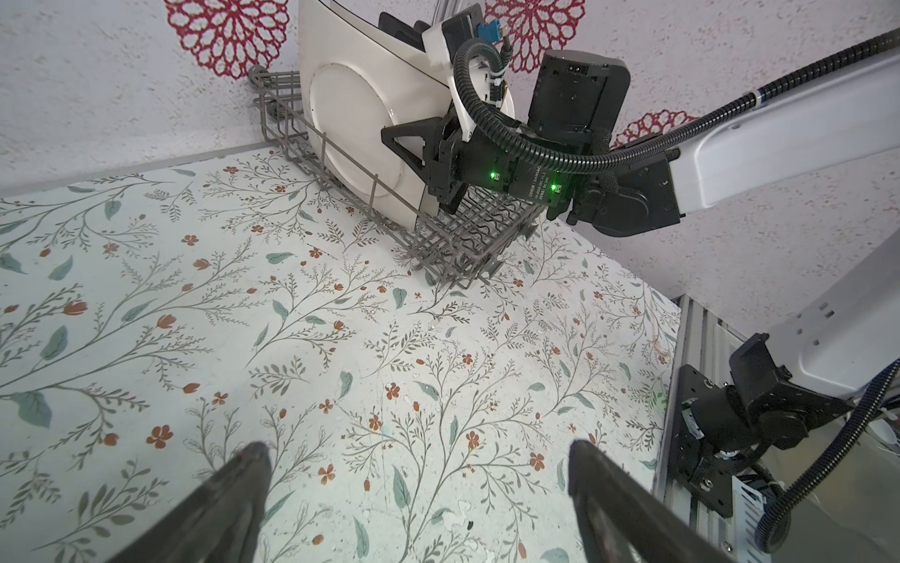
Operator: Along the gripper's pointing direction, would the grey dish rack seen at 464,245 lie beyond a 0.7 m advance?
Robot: no
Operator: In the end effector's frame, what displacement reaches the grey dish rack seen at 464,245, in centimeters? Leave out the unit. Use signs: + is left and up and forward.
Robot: (-7.4, -10.0, 42.9)
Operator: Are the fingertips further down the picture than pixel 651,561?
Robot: no
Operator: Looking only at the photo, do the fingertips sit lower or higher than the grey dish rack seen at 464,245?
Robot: lower
